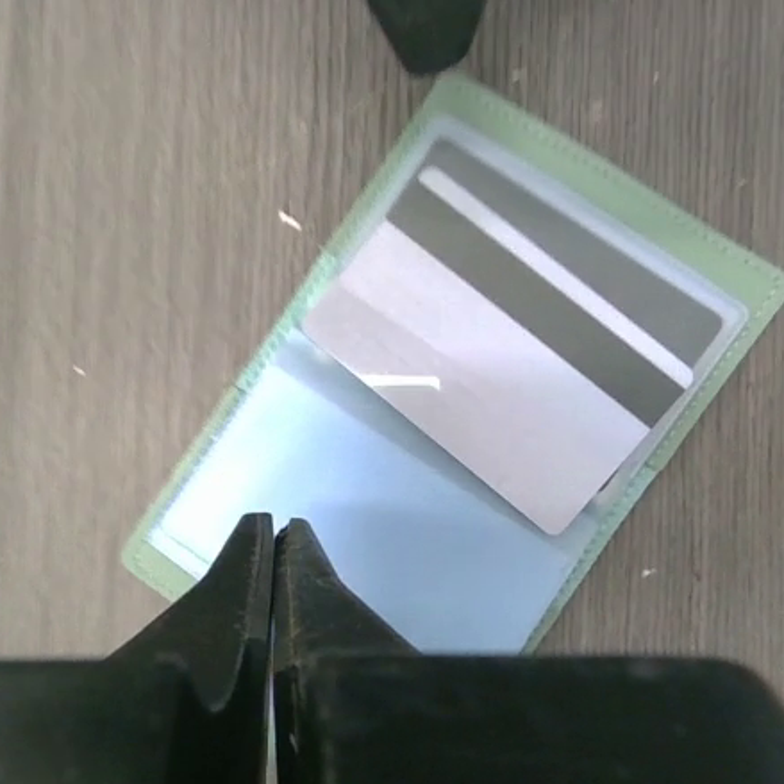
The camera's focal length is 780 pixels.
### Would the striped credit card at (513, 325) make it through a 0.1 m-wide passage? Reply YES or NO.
YES.

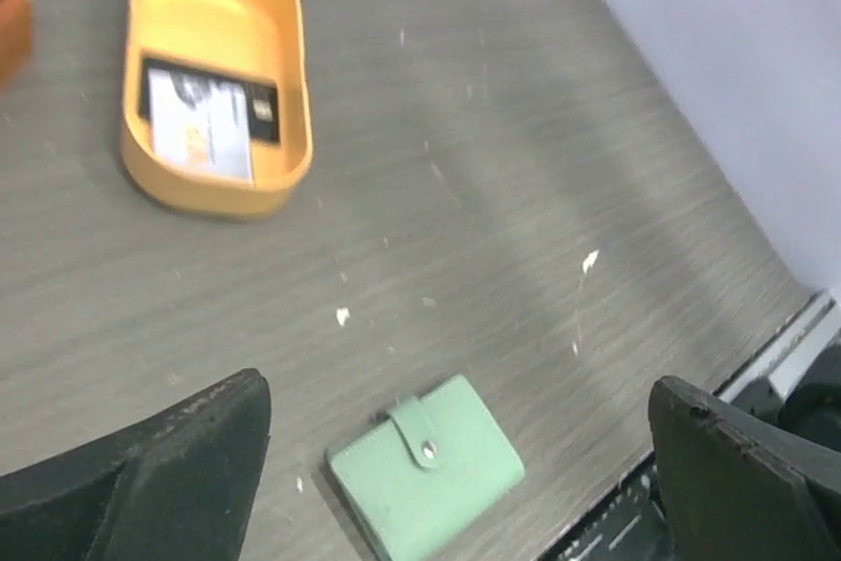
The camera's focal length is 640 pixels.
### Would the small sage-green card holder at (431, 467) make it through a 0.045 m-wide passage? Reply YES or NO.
NO.

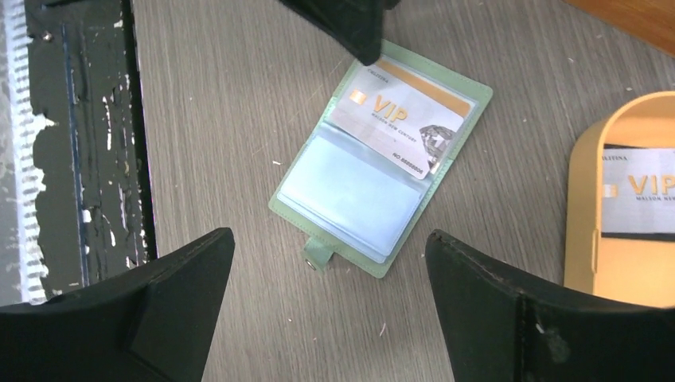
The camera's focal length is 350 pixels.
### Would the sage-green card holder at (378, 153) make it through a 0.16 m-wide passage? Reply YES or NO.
YES.

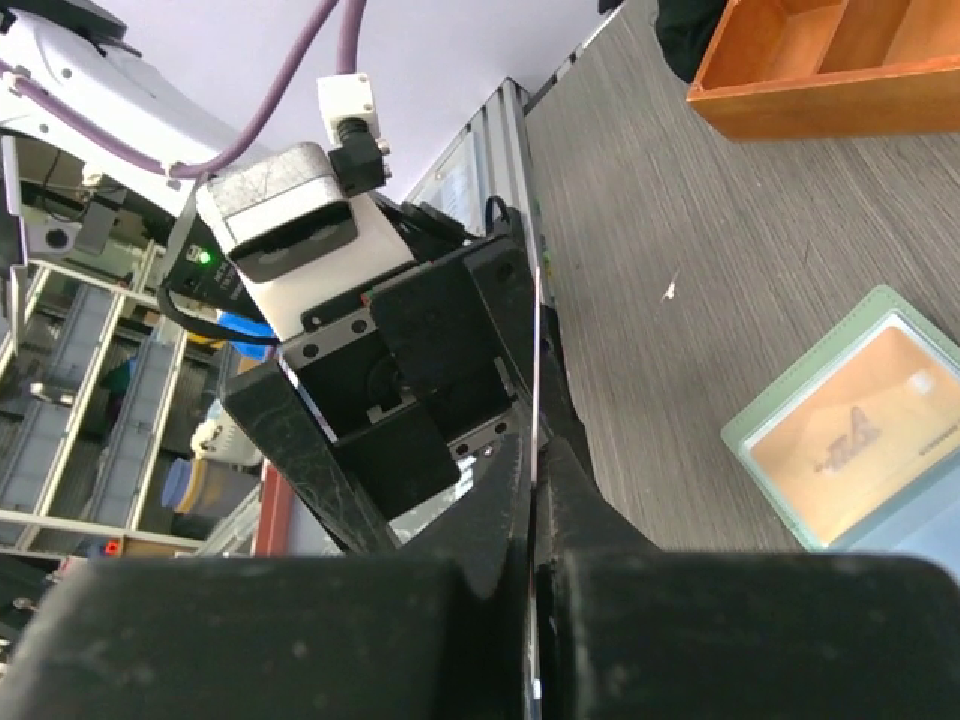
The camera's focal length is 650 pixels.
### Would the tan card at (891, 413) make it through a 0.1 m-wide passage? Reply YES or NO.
YES.

